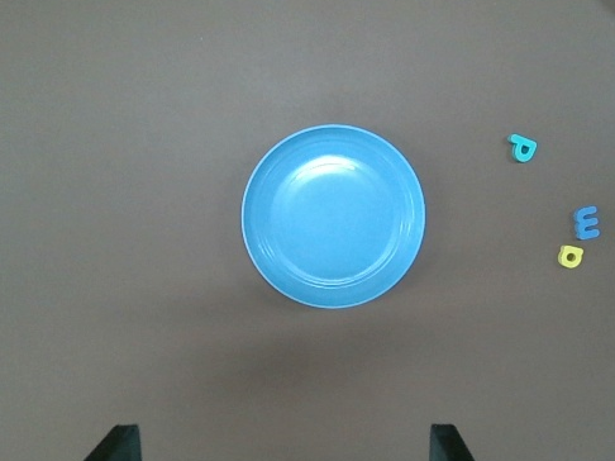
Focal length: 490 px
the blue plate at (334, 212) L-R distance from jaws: 3 centimetres right
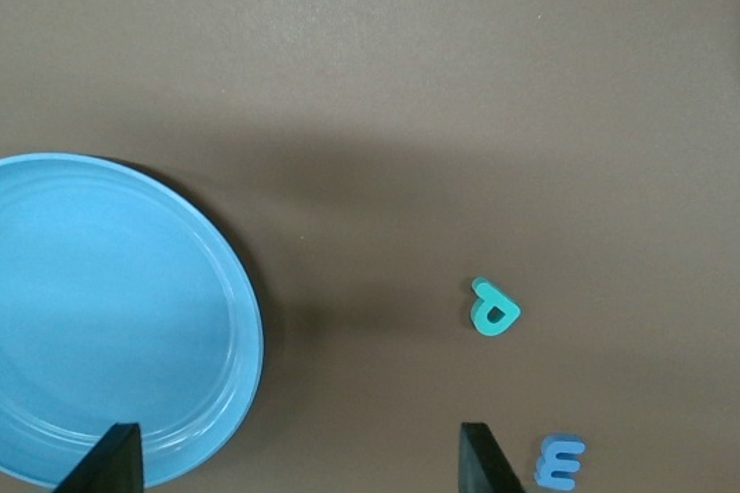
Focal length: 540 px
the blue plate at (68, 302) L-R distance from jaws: 14 centimetres left
